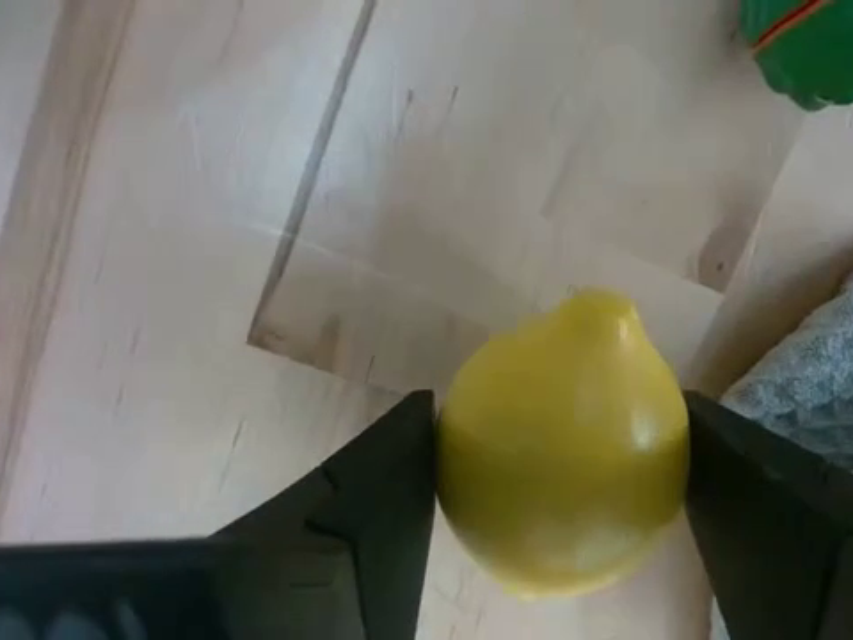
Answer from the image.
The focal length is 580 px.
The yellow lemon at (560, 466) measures four centimetres across.
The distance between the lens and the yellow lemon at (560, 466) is nine centimetres.
